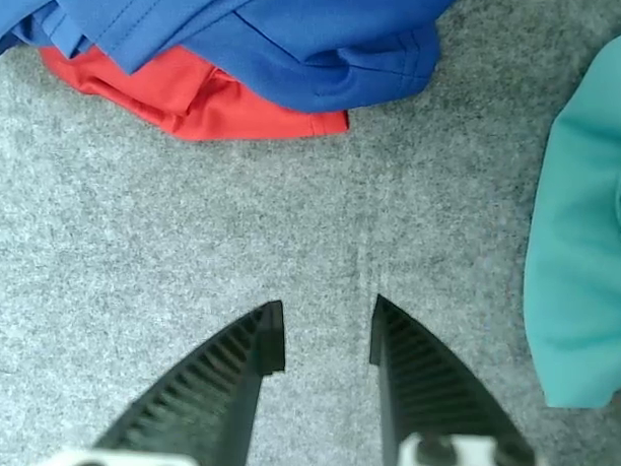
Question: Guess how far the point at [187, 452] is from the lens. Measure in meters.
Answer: 0.076m

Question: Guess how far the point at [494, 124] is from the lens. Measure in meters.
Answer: 0.224m

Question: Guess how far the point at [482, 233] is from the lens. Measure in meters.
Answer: 0.233m

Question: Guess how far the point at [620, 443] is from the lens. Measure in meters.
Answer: 0.245m

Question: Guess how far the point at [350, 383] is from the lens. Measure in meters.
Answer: 0.252m

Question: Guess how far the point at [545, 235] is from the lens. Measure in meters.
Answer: 0.218m

